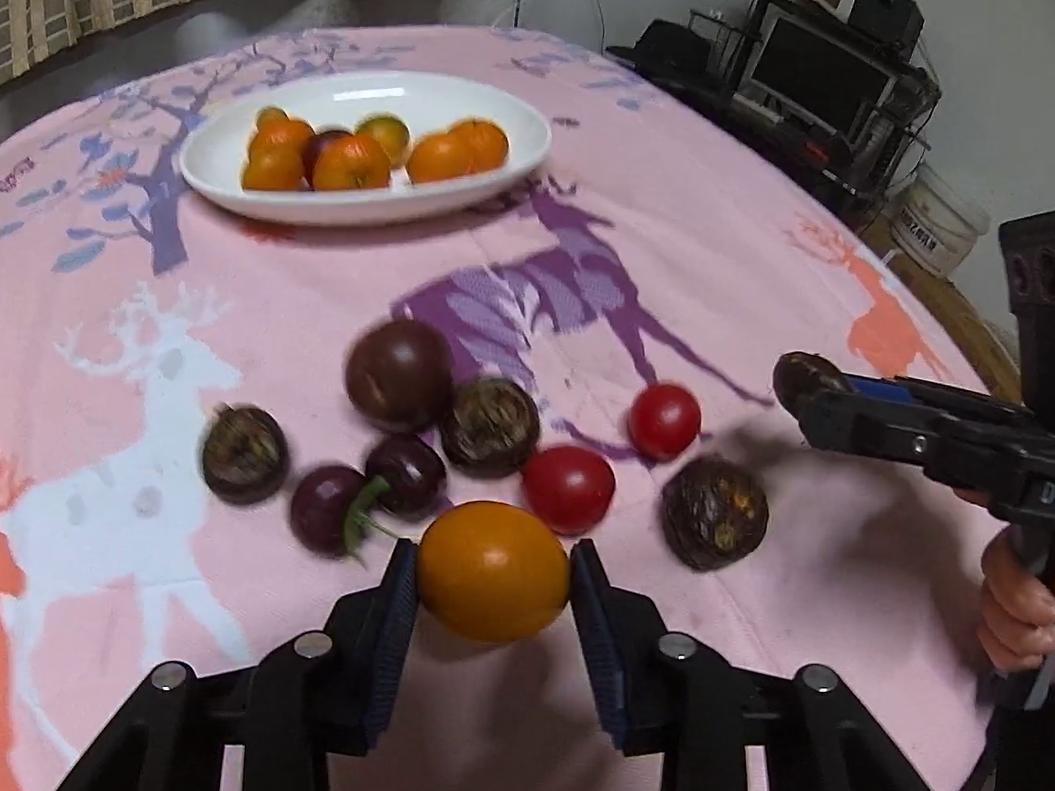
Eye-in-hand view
### Suppose a tracker confused the two and placed the orange fruit @ (x=493, y=569) at the monitor @ (x=817, y=74)'s location. In the image, is its error toward the left or right?
right

### Tallying items from right to left across the image, does the orange fruit @ (x=493, y=569) get tallied before the monitor @ (x=817, y=74)?
no

### Sorting the monitor @ (x=817, y=74) and the orange fruit @ (x=493, y=569) by pixel row counted from the top, largest first, which ends up first in the list: the orange fruit @ (x=493, y=569) or the monitor @ (x=817, y=74)?
the orange fruit

### If a printer prints this photo starting from its top edge, which of the orange fruit @ (x=493, y=569) or the monitor @ (x=817, y=74) gets printed first?
the monitor

### Would a stick that only spans the distance from the camera to the orange fruit @ (x=493, y=569) be long enough to touch the monitor @ (x=817, y=74) from the camera?
no

